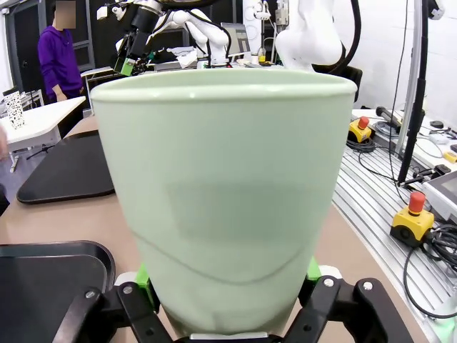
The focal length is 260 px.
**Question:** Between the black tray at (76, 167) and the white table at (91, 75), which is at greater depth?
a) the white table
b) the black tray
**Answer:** a) the white table

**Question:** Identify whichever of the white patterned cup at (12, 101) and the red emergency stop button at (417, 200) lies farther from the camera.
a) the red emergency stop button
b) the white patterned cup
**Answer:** b) the white patterned cup

